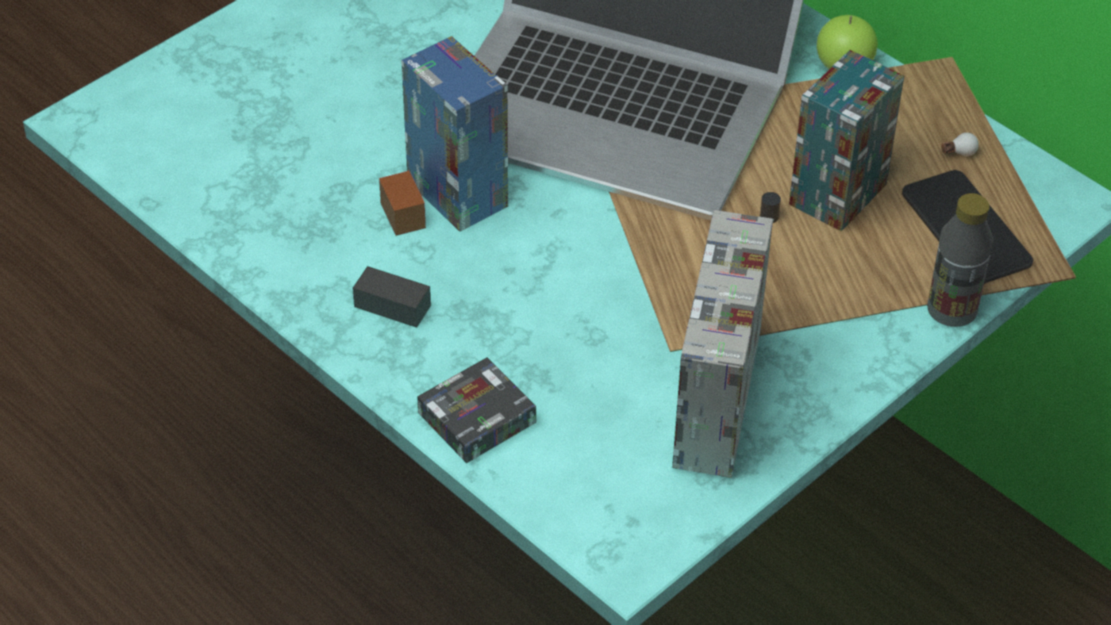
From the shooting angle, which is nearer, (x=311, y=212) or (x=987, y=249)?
(x=987, y=249)

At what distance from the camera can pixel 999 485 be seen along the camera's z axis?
3236 millimetres

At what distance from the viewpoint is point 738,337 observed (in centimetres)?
204.8

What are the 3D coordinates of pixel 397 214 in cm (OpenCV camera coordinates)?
(-16.2, -10.0, 233.2)

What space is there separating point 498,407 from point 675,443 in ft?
0.573

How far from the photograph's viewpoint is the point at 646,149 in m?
2.426

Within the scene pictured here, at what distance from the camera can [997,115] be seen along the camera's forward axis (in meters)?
2.837

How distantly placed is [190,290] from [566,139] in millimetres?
1210

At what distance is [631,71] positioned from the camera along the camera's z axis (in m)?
2.510

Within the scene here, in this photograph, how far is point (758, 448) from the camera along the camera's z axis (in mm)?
2167

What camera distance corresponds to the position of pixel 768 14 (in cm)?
248.1

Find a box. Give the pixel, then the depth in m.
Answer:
(845, 139), 2.275 m

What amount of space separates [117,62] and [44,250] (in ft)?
1.471

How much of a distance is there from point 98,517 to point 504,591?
1.916ft

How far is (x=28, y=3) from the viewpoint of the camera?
395.2cm

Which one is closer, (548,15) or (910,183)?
(910,183)

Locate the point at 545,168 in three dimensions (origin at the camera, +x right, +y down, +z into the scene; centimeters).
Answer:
(-1.0, -15.2, 240.9)
